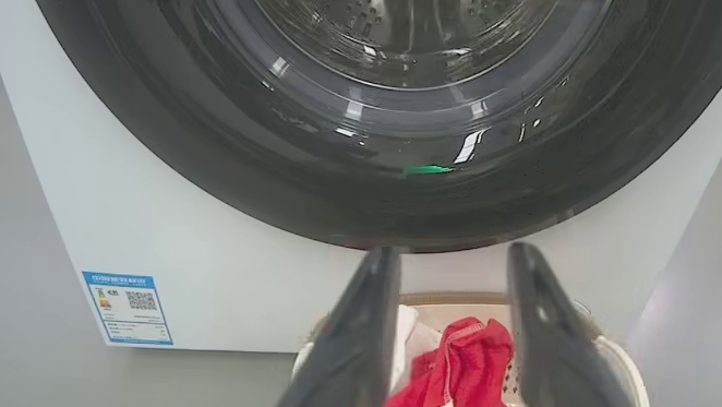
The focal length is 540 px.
From the look of it, the spot at pixel (453, 267) is 516 mm from the camera.
From where the picture was taken, the spot at pixel (52, 396) is about 610 mm away.
Comparing the spot at pixel (664, 367) with the spot at pixel (672, 84), the nearer to the camera is the spot at pixel (672, 84).
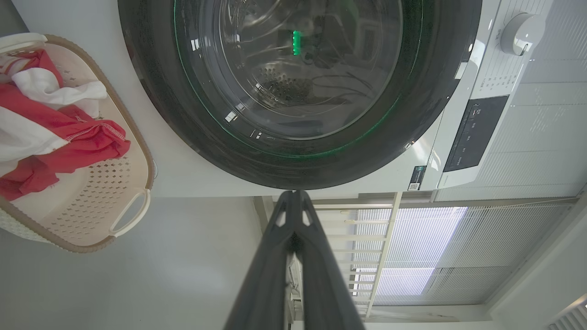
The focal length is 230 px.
From the look of it, the spot at pixel (309, 131) is 407 mm from the camera.
From where the picture was taken, the spot at pixel (295, 68) is about 382 mm away.
Comparing the spot at pixel (210, 19) with the spot at pixel (165, 255), the nearer to the camera is the spot at pixel (210, 19).
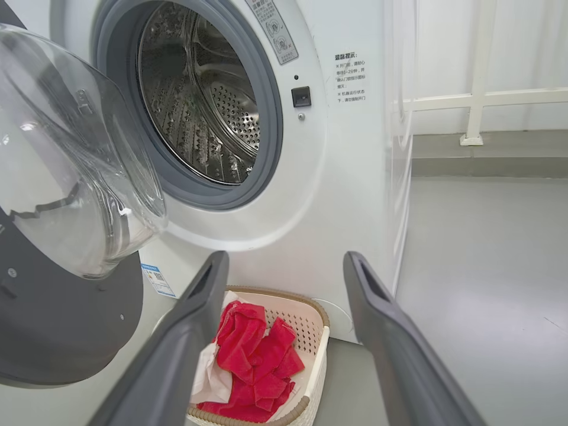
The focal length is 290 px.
From the look of it, the spot at pixel (506, 370) is 471 mm from the camera.
From where the picture was taken, the spot at pixel (468, 248) is about 719 mm away.
Comparing the spot at pixel (323, 73) with the spot at pixel (541, 228), the nearer to the camera is the spot at pixel (323, 73).
